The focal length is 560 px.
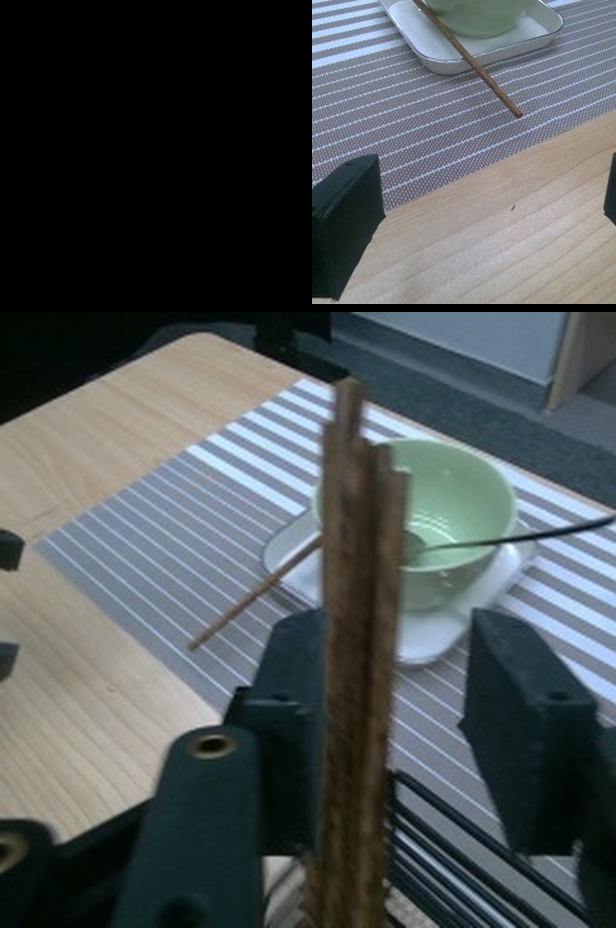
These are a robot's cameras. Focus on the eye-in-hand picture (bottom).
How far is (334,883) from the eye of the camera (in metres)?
0.150

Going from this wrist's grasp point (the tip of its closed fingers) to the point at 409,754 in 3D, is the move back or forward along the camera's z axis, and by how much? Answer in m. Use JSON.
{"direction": "forward", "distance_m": 0.192}

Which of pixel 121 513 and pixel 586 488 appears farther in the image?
pixel 586 488

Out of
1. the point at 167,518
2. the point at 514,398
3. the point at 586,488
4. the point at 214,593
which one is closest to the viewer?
the point at 214,593

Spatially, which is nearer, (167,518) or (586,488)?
(167,518)

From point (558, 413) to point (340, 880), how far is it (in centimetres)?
161.6

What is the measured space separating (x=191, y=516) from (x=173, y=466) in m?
0.069

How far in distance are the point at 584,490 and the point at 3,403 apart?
1.462 metres

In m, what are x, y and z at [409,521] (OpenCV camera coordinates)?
(0.072, -0.070, 0.389)

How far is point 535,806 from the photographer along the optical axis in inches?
2.88

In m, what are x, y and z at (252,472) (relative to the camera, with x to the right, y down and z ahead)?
(-0.045, -0.123, 0.469)

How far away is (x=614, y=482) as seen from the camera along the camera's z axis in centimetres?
128.3

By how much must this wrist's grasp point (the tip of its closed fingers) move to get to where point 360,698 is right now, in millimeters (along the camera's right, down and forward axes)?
(-5, 12, 20)

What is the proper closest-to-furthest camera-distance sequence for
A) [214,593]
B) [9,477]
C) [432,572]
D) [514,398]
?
[432,572]
[214,593]
[9,477]
[514,398]

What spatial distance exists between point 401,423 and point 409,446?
142 mm

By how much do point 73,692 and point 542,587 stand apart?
30.9cm

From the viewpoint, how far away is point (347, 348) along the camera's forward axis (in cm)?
178.3

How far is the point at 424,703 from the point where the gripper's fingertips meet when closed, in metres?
0.220

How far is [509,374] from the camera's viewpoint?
1502mm

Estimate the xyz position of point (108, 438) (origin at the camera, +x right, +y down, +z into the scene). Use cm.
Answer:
(-17.9, -16.4, 51.9)

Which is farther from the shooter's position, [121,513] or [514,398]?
[514,398]

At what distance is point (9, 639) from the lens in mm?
384

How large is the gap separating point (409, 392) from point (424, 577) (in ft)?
4.810

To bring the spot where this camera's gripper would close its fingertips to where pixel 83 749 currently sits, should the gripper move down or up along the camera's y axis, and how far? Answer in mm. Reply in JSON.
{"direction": "down", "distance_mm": 67}

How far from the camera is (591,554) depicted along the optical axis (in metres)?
0.379

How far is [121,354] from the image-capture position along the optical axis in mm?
1617

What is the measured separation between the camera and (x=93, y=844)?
63 mm
